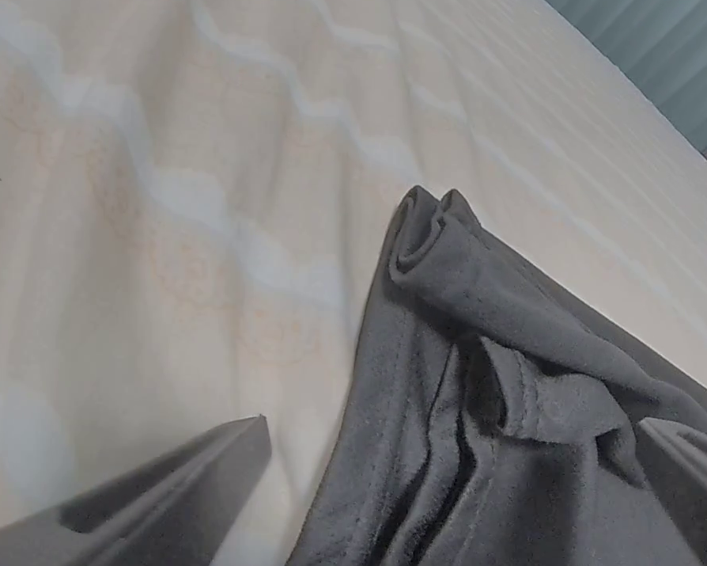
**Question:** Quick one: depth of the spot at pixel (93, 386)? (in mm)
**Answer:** The distance from the camera to the spot at pixel (93, 386) is 85mm.

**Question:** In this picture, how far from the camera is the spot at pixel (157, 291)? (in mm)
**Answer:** The spot at pixel (157, 291) is at a depth of 102mm.

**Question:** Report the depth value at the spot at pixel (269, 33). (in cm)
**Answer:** Seen from the camera, the spot at pixel (269, 33) lies at a depth of 17.6cm.

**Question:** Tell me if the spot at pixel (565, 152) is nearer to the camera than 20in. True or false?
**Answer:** true

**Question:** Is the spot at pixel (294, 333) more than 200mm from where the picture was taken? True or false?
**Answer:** false

